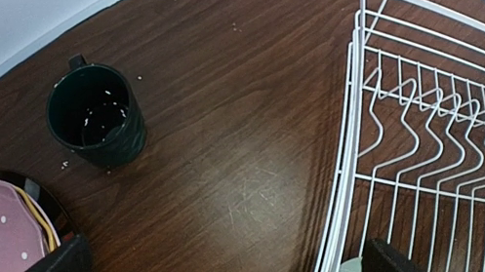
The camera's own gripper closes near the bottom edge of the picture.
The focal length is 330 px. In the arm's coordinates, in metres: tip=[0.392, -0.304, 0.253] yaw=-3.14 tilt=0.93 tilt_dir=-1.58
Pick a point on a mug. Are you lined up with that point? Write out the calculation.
Mug: pixel (94, 117)
Going straight down, the gripper lands at: (221, 258)
Offset right in the picture ≈ -0.147 m
Offset up in the picture ≈ 0.145 m
Picture right, in the arm's axes = (cos(yaw), sin(yaw)) = (cos(-3.14), sin(-3.14)) = (-1.000, -0.002)
Picture up, in the arm's axes = (-sin(yaw), cos(yaw)) = (0.002, -1.000)
Move = offset right * picture right + offset up * picture up = -0.147 * (-1.000, -0.002) + 0.145 * (0.002, -1.000) = (0.147, -0.145) m
Target = tip + move = (0.392, -0.304) + (0.147, -0.145) = (0.539, -0.449) m
Length of the move = sqrt(0.147^2 + (-0.145)^2) = 0.206 m
Lined up (within 0.02 m)? 0.206 >= 0.02, so no
